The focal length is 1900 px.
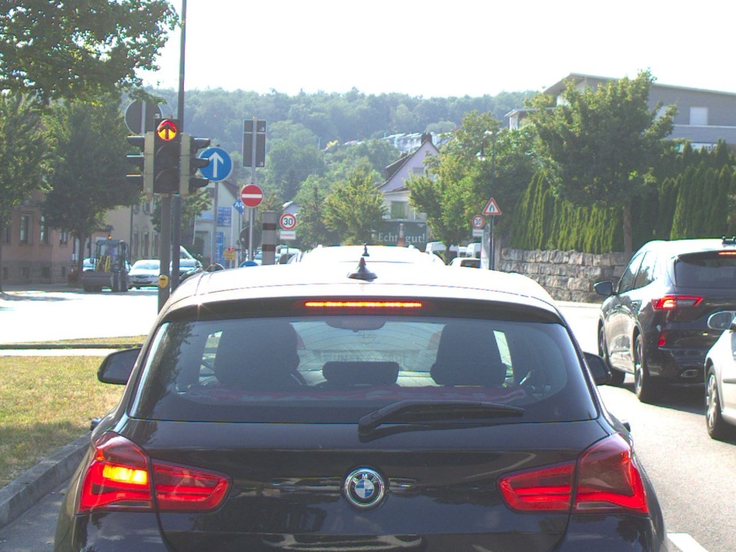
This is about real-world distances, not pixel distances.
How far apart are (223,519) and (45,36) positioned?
1194 cm

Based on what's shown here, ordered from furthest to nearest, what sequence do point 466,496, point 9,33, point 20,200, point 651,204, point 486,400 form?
point 20,200 → point 651,204 → point 9,33 → point 486,400 → point 466,496

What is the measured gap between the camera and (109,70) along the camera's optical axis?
16.9 meters

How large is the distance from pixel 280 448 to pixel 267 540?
0.78 ft

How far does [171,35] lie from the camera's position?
1703 centimetres

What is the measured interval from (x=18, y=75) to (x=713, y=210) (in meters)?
44.8

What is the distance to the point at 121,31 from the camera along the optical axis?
16.4 m

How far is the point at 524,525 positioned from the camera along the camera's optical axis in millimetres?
4852

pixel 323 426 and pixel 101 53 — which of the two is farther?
pixel 101 53

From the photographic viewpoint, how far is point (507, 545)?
16.0 feet

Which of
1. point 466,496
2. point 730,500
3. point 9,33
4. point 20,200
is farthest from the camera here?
point 20,200

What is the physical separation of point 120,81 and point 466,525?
12419 millimetres

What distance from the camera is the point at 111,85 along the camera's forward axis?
17.6 meters

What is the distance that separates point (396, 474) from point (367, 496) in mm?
92

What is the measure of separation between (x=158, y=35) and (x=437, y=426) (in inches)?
484

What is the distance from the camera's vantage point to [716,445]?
14888mm

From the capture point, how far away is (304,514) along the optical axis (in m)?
4.67

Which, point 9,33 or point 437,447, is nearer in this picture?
point 437,447

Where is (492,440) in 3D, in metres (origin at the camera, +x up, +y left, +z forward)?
(-0.42, -0.33, 4.96)

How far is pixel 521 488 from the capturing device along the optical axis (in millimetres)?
4887

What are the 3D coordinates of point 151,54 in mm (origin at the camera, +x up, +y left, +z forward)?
(2028, 1992, 17547)

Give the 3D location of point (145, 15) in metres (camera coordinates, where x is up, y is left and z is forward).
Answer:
(2.24, 1.92, 16.45)

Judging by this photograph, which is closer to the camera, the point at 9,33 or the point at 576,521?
the point at 576,521
